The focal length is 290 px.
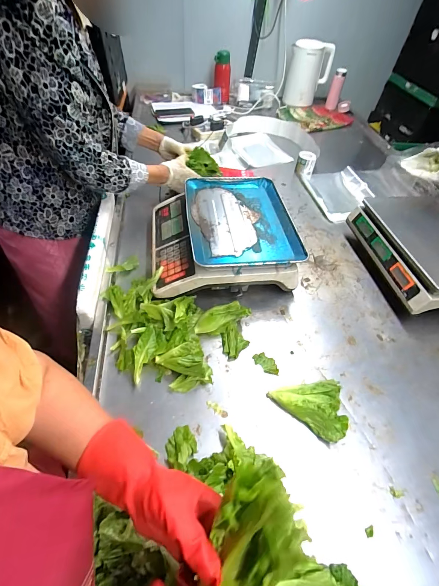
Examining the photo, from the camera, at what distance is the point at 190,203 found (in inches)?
27.97

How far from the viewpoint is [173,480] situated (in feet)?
0.946

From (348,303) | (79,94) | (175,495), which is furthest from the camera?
(348,303)

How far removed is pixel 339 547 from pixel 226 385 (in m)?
0.265

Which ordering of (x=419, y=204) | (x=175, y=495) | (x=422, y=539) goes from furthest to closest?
(x=419, y=204) > (x=422, y=539) > (x=175, y=495)

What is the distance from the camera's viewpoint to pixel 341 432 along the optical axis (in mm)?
453

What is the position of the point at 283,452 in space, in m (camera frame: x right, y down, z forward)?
(0.105, 0.259, 0.467)

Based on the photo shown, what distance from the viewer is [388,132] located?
5.368 feet

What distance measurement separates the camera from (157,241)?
70.3cm

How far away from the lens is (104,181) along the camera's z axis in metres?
0.644

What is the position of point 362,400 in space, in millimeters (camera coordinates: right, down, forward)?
(258, 194, 518)

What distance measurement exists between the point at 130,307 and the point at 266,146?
1045 millimetres

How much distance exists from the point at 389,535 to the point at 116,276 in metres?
0.666

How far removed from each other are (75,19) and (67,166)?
0.831 ft

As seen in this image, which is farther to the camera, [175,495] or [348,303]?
[348,303]

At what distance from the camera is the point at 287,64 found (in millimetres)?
1378

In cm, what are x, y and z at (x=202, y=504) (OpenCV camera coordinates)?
(-1.6, 20.6, 28.0)

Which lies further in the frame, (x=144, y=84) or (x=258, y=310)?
(x=144, y=84)

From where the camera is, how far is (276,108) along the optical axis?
1467 millimetres

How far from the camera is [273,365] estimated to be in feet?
1.791

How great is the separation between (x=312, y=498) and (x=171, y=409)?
0.825 ft

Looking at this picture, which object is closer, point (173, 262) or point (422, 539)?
point (422, 539)

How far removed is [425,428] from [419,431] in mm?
13
